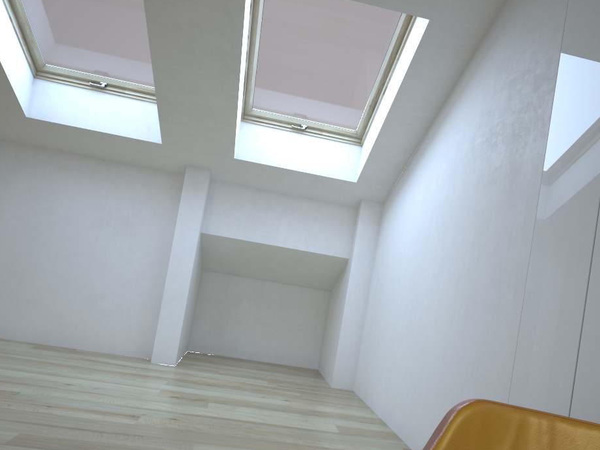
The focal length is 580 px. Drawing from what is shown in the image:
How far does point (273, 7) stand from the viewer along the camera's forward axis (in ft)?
13.0

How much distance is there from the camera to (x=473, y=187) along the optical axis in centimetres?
313

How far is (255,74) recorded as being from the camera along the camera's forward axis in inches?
180

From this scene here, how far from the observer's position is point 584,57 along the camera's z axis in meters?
2.22

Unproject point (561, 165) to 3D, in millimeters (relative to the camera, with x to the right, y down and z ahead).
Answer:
(1031, -238, 2222)

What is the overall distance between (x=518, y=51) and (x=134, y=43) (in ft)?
9.34

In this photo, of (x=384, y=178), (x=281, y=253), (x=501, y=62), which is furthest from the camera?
(x=281, y=253)

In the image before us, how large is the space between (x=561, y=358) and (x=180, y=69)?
3.12 meters

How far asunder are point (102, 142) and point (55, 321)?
5.14 ft

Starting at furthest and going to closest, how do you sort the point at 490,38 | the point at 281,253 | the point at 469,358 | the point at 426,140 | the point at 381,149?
the point at 281,253 → the point at 381,149 → the point at 426,140 → the point at 490,38 → the point at 469,358

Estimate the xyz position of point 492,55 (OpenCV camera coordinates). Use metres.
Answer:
(1.08, -0.95, 3.23)

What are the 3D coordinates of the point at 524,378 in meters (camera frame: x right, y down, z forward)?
(0.88, 0.60, 2.18)

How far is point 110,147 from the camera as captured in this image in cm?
506

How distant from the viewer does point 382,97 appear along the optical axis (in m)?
4.46

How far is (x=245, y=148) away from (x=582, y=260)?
3426mm

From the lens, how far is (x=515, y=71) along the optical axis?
2.87 m

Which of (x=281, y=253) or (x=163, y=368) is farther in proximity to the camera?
(x=281, y=253)

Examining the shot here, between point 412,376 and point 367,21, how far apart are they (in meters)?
2.36

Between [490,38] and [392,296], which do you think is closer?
[490,38]

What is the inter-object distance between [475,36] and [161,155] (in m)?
2.79

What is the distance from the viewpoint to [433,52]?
3.59 m

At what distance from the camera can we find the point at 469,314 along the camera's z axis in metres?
2.85

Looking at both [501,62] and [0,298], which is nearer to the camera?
[501,62]
